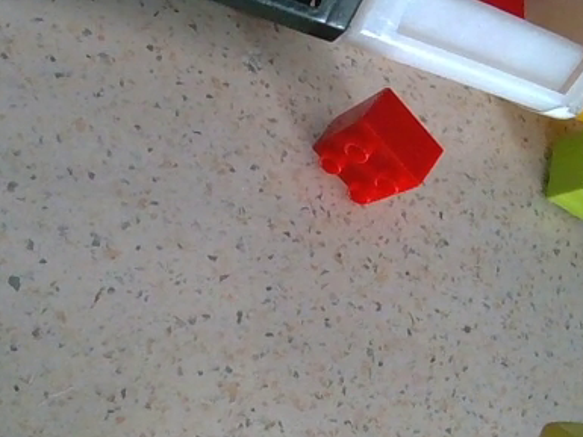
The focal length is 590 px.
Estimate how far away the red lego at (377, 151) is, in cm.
20.9
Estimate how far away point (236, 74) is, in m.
0.216
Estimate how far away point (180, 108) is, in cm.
20.4
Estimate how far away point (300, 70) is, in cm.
22.9
